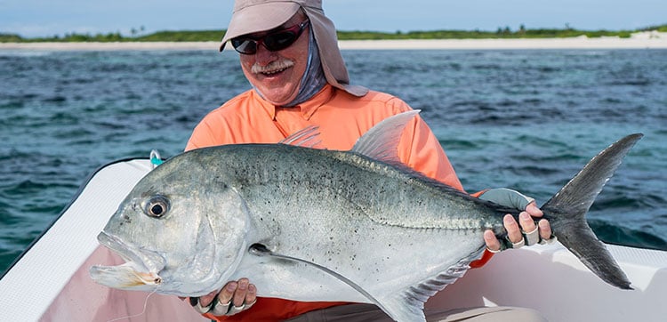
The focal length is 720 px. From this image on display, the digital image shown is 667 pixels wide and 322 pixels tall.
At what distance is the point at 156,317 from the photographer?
3.74 m

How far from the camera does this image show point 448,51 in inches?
2297

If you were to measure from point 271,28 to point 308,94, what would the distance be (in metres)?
0.42

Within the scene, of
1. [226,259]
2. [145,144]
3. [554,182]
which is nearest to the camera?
[226,259]

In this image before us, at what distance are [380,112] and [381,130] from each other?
0.89 meters

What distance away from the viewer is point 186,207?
87.5 inches

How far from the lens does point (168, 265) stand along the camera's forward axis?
220 cm

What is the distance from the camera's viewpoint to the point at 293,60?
323 cm

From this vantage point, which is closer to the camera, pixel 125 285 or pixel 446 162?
pixel 125 285

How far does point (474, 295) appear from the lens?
3.81 m

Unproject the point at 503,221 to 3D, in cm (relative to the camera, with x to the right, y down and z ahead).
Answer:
(59, 21, 251)

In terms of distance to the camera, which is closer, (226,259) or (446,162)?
(226,259)

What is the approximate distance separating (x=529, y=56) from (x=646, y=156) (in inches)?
1403

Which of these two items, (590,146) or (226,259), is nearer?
(226,259)

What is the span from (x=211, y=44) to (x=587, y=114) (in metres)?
60.3

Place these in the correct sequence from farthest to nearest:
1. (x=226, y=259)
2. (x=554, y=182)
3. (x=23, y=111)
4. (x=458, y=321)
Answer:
(x=23, y=111) → (x=554, y=182) → (x=458, y=321) → (x=226, y=259)

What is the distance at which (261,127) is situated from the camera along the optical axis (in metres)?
3.30

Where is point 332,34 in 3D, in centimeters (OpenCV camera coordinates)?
(-1, -59, 336)

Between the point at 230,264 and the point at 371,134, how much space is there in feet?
2.18

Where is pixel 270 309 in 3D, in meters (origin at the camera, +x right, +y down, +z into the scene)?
(-0.27, 0.64, 3.11)

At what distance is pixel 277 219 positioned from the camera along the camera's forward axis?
2246 millimetres

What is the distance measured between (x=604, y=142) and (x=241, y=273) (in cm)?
1144

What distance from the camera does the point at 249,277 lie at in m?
2.33
